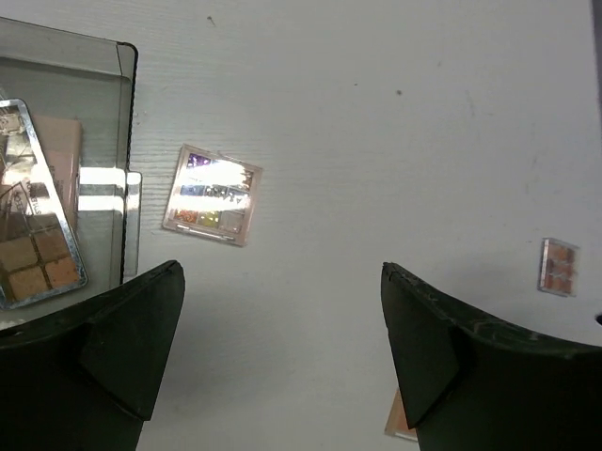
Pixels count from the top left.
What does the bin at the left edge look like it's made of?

It looks like clear plastic.

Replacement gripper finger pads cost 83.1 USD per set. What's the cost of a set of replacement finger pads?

83.1 USD

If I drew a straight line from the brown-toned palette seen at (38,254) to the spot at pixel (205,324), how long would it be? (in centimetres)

The 3D distance between the brown-toned palette seen at (38,254) and the spot at pixel (205,324) comes to 13.3 centimeters.

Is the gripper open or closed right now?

The gripper is open, with a wide gap between its two black fingers.

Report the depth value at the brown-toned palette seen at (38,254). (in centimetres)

From the viewpoint of this photo, the brown-toned palette seen at (38,254) is 24.2 centimeters away.

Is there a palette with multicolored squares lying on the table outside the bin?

Yes, there is.

